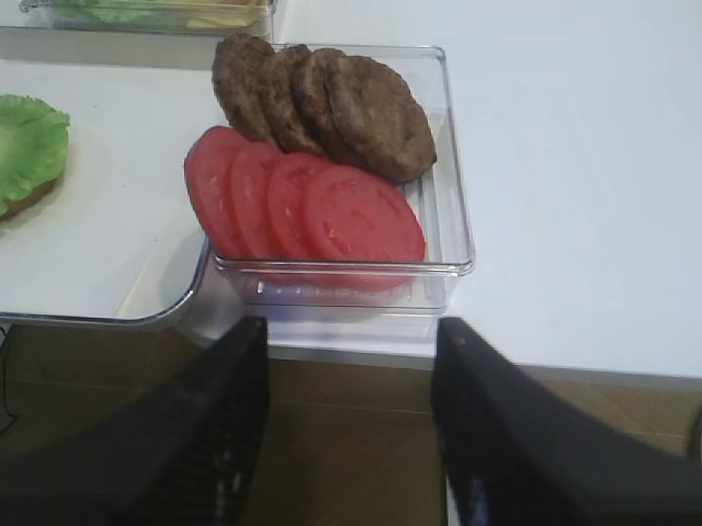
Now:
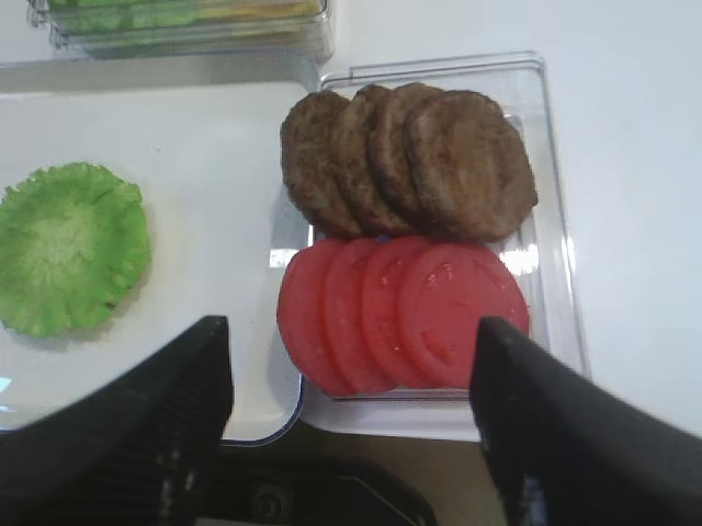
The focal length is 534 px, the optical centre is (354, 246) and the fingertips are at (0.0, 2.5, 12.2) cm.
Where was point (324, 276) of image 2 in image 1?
[236, 152]
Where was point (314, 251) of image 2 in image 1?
[229, 135]
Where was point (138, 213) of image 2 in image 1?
[63, 133]
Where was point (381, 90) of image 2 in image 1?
[309, 49]
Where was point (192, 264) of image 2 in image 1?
[103, 192]
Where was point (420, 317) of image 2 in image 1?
[324, 210]
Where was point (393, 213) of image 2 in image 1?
[308, 137]
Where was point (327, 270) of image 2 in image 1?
[239, 149]
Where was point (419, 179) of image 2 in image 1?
[334, 101]
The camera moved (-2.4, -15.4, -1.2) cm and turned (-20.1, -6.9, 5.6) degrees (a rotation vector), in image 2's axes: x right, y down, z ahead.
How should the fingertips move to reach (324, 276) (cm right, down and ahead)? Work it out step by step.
Match in image 1: (236, 152)
Lens distortion: small
With the camera's turn undone = (236, 152) rotated by (20.1, 6.9, -5.6) degrees = (272, -48)
Shift in y = -48 - 276 = -324 px
Pixels from centre = -48 - 246 = -294 px
Depth = (focal length * move down - pixels from centre * move ahead) / shift = (534 * (-15.4) - (-294) * (-1.2)) / (-324) = (-8223.6 - 352.8) / (-324) = -8576.4 / (-324) = 26.5 cm
Right of the camera = (x - centre x) * depth / focal length = (324 - 354) * 26.5 / 534 = -1.5 cm
Down from the camera = (y - centre y) * depth / focal length = (276 - 246) * 26.5 / 534 = 1.5 cm
Offset = (right, down, depth) - fingertips = (-1.5, 1.5, 26.5) - (0.0, 2.5, 12.2) = (-1.5, -1.0, 14.3) cm
Would the fingertips close on that exact spot? no
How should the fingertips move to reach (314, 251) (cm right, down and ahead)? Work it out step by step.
Match in image 1: (229, 135)
Lens distortion: small
With the camera's turn undone = (229, 135) rotated by (20.1, 6.9, -5.6) degrees = (261, -68)
Shift in y = -68 - 251 = -319 px
Pixels from centre = -68 - 246 = -314 px
Depth = (focal length * move down - pixels from centre * move ahead) / shift = (534 * (-15.4) - (-314) * (-1.2)) / (-319) = (-8223.6 - 376.8) / (-319) = -8600.4 / (-319) = 27.0 cm
Right of the camera = (x - centre x) * depth / focal length = (314 - 354) * 27.0 / 534 = -2.0 cm
Down from the camera = (y - centre y) * depth / focal length = (251 - 246) * 27.0 / 534 = 0.3 cm
Offset = (right, down, depth) - fingertips = (-2.0, 0.3, 27.0) - (0.0, 2.5, 12.2) = (-2.0, -2.2, 14.8) cm
Would the fingertips close on that exact spot? no
